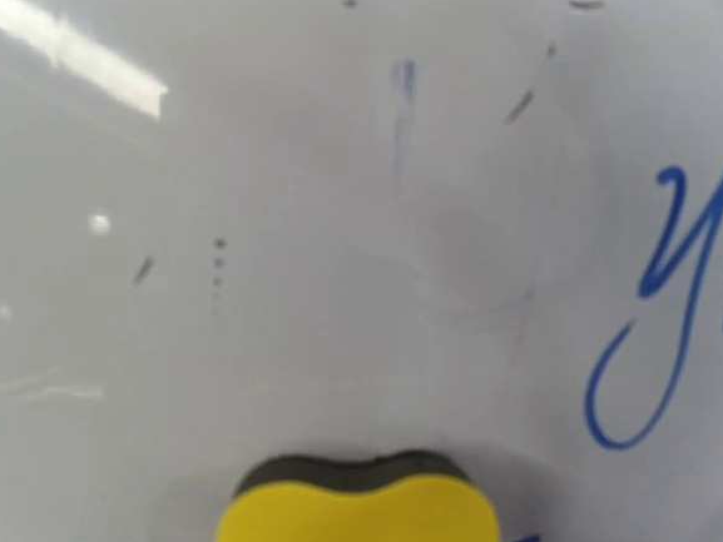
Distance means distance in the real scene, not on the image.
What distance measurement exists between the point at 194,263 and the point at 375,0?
0.041 meters

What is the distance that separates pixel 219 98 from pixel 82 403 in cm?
4.8

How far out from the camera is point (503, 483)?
3.95 inches

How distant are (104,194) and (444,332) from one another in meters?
0.051

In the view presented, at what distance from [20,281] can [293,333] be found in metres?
0.039

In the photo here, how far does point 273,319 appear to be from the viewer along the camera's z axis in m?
0.087

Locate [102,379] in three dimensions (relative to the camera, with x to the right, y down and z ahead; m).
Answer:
(-0.037, 0.016, 0.086)

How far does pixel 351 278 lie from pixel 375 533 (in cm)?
3.4

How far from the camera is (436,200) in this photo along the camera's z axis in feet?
0.279

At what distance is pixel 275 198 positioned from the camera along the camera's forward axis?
0.083m

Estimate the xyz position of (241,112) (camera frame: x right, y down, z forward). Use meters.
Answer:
(-0.015, -0.020, 0.080)

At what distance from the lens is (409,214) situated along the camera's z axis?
3.36 inches

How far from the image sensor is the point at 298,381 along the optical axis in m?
0.091

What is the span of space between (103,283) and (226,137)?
0.026 m

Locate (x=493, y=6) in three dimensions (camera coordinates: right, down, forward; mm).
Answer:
(17, -35, 80)

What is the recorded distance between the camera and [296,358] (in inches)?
3.52

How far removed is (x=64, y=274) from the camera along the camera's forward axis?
8.2cm

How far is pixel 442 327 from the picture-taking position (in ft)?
0.302
